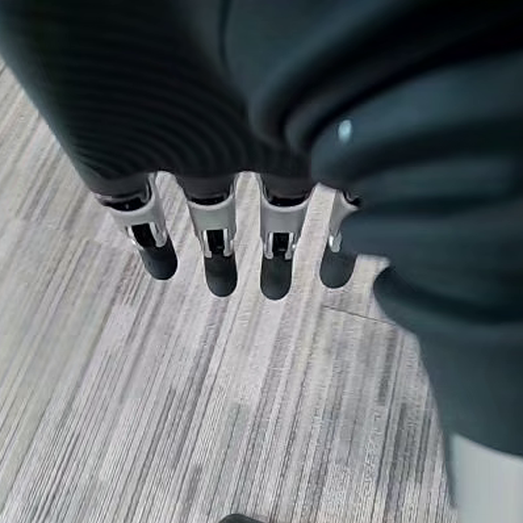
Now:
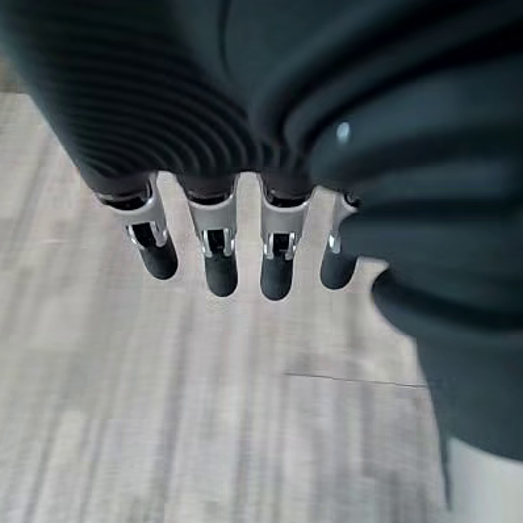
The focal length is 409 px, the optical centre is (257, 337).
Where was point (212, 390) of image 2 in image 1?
[255, 310]
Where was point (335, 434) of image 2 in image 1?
[361, 367]
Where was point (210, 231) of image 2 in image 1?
on the gripper
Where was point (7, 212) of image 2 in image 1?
hidden
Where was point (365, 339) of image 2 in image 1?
hidden
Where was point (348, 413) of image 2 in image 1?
[375, 351]
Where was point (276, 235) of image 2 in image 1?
on the gripper
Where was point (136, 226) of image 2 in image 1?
on the gripper
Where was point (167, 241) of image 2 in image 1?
on the gripper
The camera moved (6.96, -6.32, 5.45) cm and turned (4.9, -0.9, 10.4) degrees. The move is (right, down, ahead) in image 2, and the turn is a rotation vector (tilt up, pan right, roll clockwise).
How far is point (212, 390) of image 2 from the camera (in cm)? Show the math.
Same point in image 1: (255, 310)
Lens distortion: small
Without the rotation = (255, 310) rotated by (-4.9, 0.9, -10.4) degrees = (260, 345)
Shift in x = 260 − 212 = 48 px
Pixels from centre = 260 − 257 = 3 px
Depth = (focal length × move right − pixels from centre × move ahead) ÷ shift = (409 × 6.96 − 3 × 5.45) ÷ 48 = (2846.64 − 16.35) ÷ 48 = 2830.29 ÷ 48 = 59.0 cm
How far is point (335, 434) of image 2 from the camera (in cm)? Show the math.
Same point in image 1: (361, 367)
Lens distortion: small
Without the rotation = (361, 367) rotated by (-4.9, 0.9, -10.4) degrees = (376, 382)
Shift in y = 382 − 434 = -52 px
Pixels from centre = 382 − 337 = 45 px
Depth = (focal length × move down − pixels from centre × move ahead) ÷ shift = (409 × (-6.32) − 45 × 5.45) ÷ (-52) = (-2584.88 − 245.25) ÷ (-52) = -2830.13 ÷ (-52) = 54.4 cm
